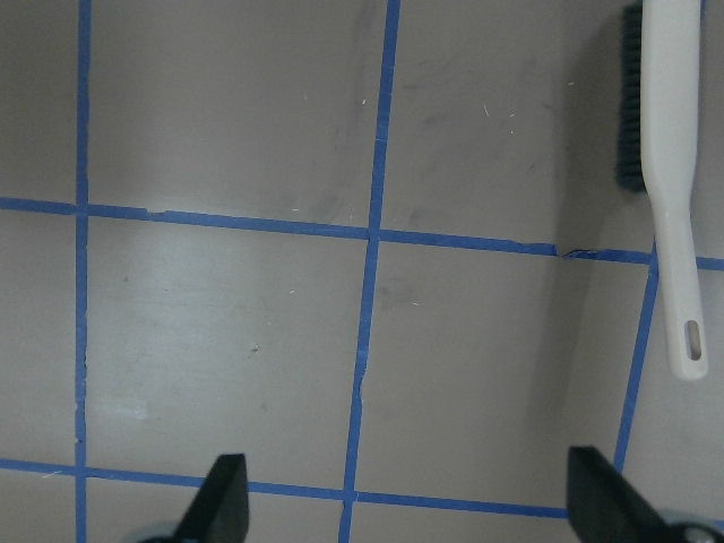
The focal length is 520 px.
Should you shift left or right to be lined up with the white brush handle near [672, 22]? right
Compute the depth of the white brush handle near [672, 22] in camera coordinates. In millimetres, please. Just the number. 360
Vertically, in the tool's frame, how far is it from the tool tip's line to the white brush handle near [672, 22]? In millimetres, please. 212 up
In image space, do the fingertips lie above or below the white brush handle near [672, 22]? below
